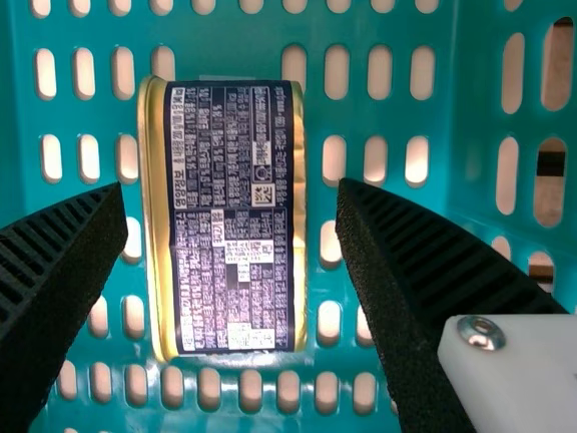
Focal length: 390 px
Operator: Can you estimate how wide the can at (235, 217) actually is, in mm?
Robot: Approximately 50 millimeters.
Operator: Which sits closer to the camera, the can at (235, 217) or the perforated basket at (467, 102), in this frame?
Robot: The can.
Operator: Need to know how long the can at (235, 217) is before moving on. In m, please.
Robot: Approximately 0.089 meters.
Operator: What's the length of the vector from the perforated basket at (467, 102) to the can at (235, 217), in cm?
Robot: Approximately 10.9 centimeters.
